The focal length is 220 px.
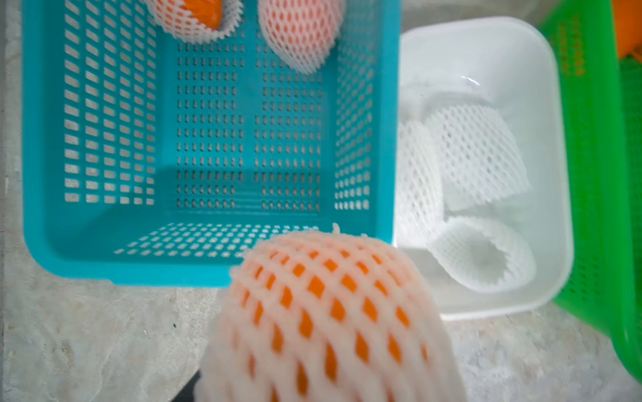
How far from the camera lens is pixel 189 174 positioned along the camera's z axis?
253mm

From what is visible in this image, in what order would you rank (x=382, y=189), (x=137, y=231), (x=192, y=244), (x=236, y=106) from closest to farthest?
(x=382, y=189) → (x=192, y=244) → (x=137, y=231) → (x=236, y=106)

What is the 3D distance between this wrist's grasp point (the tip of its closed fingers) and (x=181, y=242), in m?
0.152

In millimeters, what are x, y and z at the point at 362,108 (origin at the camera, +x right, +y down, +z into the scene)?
(42, -78, 183)

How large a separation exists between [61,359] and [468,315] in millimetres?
438

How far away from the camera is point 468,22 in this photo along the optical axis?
0.192 meters

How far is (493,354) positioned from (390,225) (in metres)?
0.246

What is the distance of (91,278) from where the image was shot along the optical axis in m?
0.157

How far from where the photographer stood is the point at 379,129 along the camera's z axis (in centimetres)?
15.8

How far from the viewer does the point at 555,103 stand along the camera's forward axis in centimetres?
19.8

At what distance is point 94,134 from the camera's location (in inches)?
7.28

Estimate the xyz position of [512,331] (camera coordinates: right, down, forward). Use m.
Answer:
(0.240, 0.134, 0.266)

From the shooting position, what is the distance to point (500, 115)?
226 mm

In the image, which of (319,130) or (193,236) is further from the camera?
(319,130)

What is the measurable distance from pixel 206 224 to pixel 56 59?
0.157 meters

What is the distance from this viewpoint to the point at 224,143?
25.2cm

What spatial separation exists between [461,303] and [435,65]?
8.76 inches

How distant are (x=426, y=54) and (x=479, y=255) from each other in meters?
0.180

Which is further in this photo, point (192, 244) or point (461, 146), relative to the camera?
point (461, 146)

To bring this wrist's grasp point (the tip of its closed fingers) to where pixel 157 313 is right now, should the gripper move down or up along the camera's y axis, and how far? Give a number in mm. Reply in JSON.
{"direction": "down", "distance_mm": 59}

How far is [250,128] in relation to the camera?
0.828ft

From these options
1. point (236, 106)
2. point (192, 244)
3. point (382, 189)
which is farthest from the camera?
point (236, 106)

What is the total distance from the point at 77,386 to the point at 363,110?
418mm

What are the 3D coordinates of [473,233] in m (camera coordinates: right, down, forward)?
(0.148, 0.019, 0.204)

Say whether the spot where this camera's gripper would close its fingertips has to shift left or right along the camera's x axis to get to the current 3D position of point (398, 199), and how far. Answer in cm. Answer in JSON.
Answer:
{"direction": "right", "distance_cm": 7.6}

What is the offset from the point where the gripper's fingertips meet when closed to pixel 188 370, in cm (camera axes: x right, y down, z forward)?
(-14.3, 12.2, 16.5)

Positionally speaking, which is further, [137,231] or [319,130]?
[319,130]
